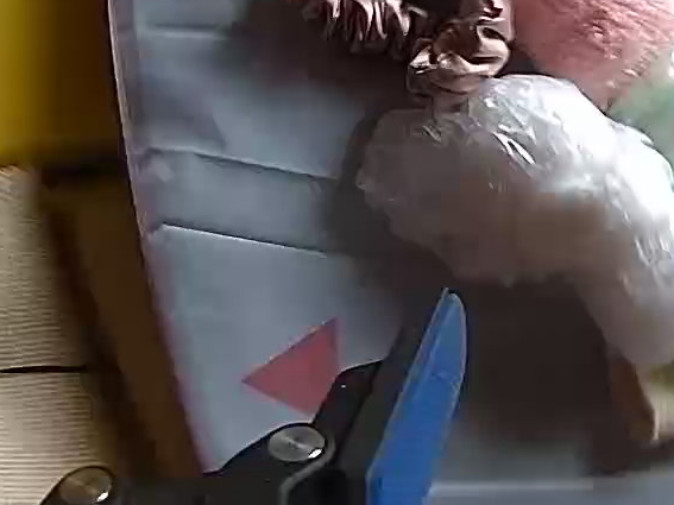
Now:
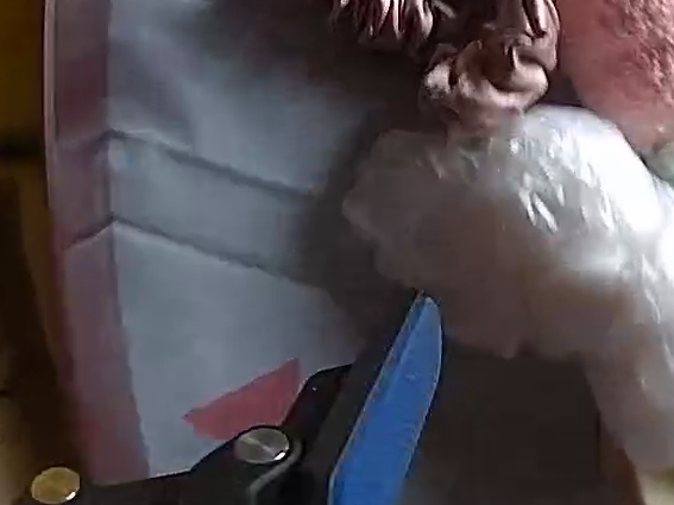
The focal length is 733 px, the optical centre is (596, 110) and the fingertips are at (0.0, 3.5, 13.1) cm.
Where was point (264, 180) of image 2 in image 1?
[288, 170]
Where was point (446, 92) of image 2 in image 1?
[428, 68]
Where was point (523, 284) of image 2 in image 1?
[512, 218]
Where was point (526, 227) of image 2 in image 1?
[507, 166]
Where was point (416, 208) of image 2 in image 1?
[417, 174]
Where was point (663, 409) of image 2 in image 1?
[646, 304]
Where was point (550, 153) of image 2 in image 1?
[519, 104]
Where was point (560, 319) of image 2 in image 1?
[546, 242]
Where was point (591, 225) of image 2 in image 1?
[560, 157]
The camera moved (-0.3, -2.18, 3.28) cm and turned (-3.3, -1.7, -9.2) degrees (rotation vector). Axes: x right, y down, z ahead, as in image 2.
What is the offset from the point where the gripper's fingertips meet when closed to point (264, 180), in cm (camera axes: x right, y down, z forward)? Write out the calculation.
Match in image 1: (288, 170)
Lens distortion: noticeable, but triangulation still works here
With the camera's turn undone = (288, 170) rotated by (3.3, 1.7, 9.2) degrees = (311, 80)
Shift in y = 80 - 180 = -100 px
Pixels from centre = 80 - 110 = -30 px
Depth = (focal length * move down - pixels from centre * move ahead) / shift = (733 * (-2.18) - (-30) * 3.28) / (-100) = (-1597.94 - (-98.4)) / (-100) = -1499.54 / (-100) = 15.0 cm
Right of the camera: about -7.4 cm
Down from the camera: about 1.5 cm
From the fingertips = (right, down, depth) - fingertips = (-7.4, 1.5, 15.0) - (0.0, 3.5, 13.1) = (-7.4, -2.0, 1.9) cm
Between the fingers? no
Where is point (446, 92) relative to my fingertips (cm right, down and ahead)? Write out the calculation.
Match in image 1: (428, 68)
Lens distortion: small
With the camera's turn undone = (428, 68) rotated by (3.3, 1.7, 9.2) degrees = (462, 1)
Shift in y = 1 - 92 = -91 px
Pixels from centre = 1 - 110 = -109 px
Depth = (focal length * move down - pixels from centre * move ahead) / shift = (733 * (-2.18) - (-109) * 3.28) / (-91) = (-1597.94 - (-357.52)) / (-91) = -1240.42 / (-91) = 13.6 cm
Right of the camera = (x - centre x) * depth / focal length = (446 - 596) * 13.6 / 733 = -2.8 cm
Down from the camera = (y - centre y) * depth / focal length = (92 - 110) * 13.6 / 733 = -0.3 cm
From the fingertips = (right, down, depth) - fingertips = (-2.8, -0.3, 13.6) - (0.0, 3.5, 13.1) = (-2.8, -3.8, 0.5) cm
Between the fingers? no
